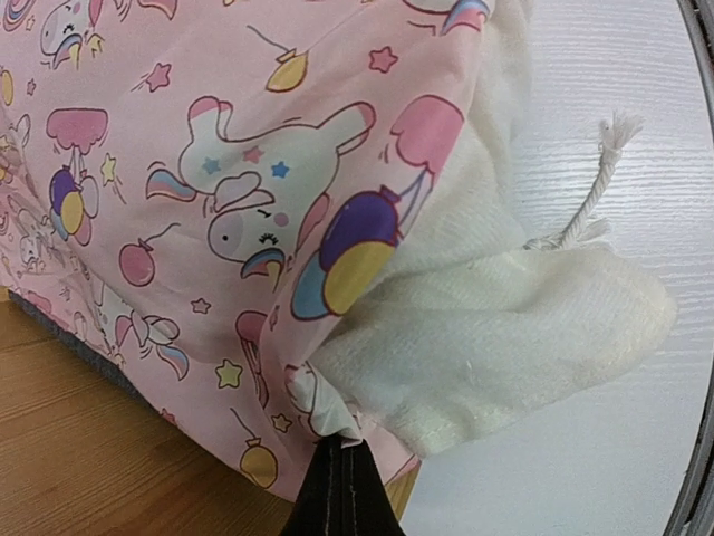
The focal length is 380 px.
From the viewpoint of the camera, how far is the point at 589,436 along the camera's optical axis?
0.567 ft

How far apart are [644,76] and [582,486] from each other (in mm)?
244

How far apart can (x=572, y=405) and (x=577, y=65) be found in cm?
19.0

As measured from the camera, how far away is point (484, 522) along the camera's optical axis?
0.644ft

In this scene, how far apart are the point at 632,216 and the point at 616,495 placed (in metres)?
0.17

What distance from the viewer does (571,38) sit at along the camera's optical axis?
0.537 feet

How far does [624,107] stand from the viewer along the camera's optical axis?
0.516 feet

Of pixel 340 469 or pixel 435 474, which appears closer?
pixel 340 469

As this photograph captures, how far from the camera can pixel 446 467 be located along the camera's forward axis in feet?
0.67

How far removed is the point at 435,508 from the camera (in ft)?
0.68

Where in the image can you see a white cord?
(595, 191)

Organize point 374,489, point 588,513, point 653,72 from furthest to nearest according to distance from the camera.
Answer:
point 588,513, point 653,72, point 374,489

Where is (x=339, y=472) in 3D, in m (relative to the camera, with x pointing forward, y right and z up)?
(0.075, -0.001, -0.046)

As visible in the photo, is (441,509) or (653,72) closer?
(653,72)

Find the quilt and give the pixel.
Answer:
(223, 202)

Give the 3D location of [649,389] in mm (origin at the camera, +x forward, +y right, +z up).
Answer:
(159, 172, -72)

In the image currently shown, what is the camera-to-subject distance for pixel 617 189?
163 mm

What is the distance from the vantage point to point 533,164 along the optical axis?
0.18 meters

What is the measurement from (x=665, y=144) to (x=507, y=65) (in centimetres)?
10.0
